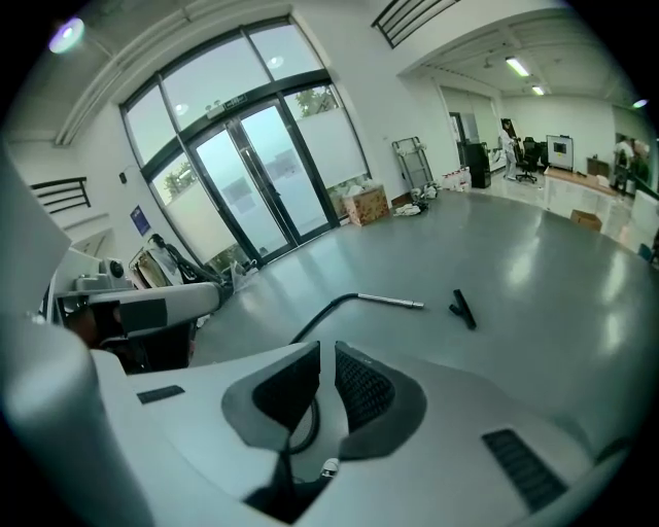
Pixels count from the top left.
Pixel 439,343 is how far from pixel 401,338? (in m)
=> Roughly 0.22m.
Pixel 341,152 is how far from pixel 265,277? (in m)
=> Roughly 2.34m.
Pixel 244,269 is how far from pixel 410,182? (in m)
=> Roughly 3.18m.
